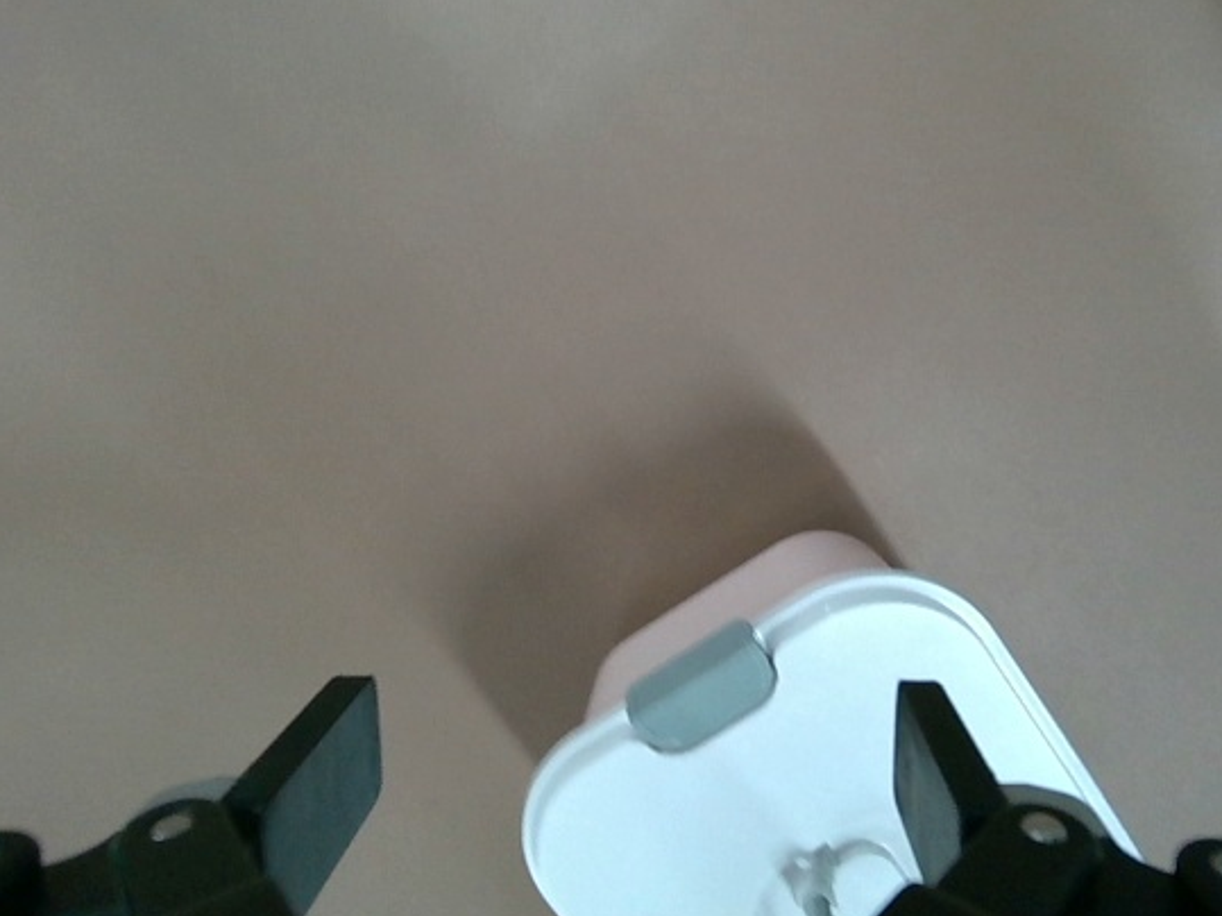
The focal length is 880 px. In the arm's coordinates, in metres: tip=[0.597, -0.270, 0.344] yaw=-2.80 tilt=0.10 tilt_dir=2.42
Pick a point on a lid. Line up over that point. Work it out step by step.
Lid: at (697, 815)
Where the gripper would land: (645, 399)
Offset right in the image ≈ 0.019 m
Offset up in the image ≈ -0.162 m
Image right, in the arm's axes = (cos(yaw), sin(yaw)) = (cos(-2.80), sin(-2.80)) = (-0.942, -0.335)
Image up, in the arm's axes = (-sin(yaw), cos(yaw)) = (0.335, -0.942)
Move = offset right × image right + offset up × image up = 0.019 × (-0.942, -0.335) + (-0.162) × (0.335, -0.942) = (-0.072, 0.146) m
New position = tip + move = (0.597, -0.270) + (-0.072, 0.146) = (0.525, -0.124) m
Length of the move = √((-0.072)² + 0.146²) = 0.163 m
Lined up before moving (within 0.02 m)? 0.163 ≥ 0.02, so no
